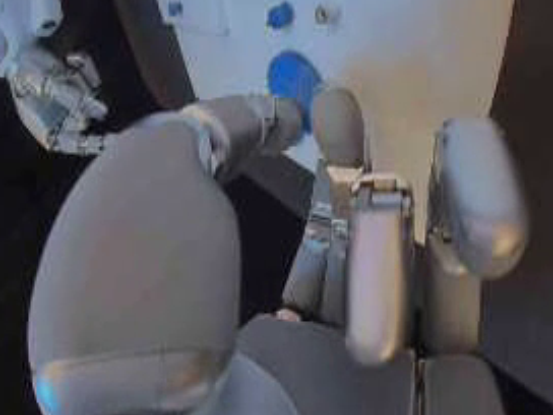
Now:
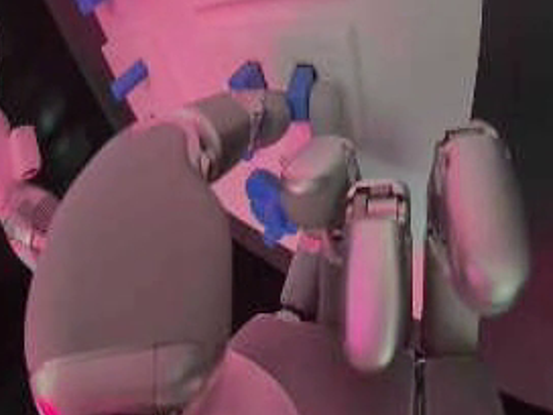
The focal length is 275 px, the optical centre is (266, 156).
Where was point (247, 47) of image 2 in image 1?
out of view
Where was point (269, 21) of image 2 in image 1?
out of view
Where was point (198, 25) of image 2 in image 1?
out of view
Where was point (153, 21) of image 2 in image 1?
out of view
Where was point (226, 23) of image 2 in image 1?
out of view
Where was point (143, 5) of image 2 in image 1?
out of view
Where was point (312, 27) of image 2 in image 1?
out of view
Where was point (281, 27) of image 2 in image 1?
out of view
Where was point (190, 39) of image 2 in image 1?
out of view
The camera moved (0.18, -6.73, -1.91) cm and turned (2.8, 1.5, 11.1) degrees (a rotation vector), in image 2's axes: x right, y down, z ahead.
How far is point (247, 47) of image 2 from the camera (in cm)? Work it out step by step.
In image 1: out of view, so can't triangulate
Depth: about 15.1 cm
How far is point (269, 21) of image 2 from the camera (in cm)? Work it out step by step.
In image 1: out of view, so can't triangulate
Depth: about 13.1 cm
